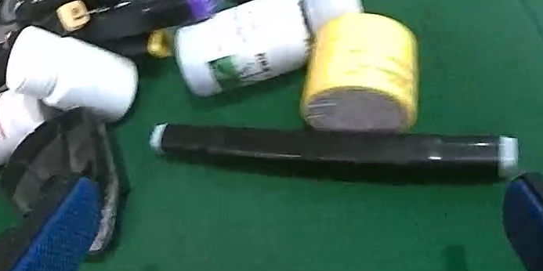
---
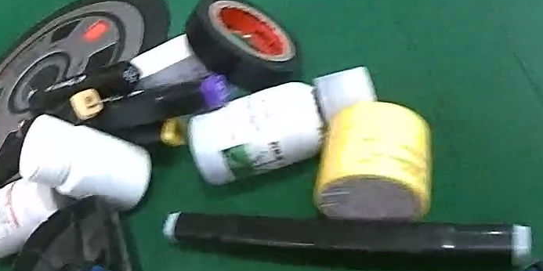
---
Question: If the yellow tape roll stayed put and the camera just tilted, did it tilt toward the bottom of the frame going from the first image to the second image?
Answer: No.

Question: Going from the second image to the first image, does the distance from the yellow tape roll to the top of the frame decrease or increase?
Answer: Decrease.

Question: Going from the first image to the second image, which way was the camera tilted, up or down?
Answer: Up.

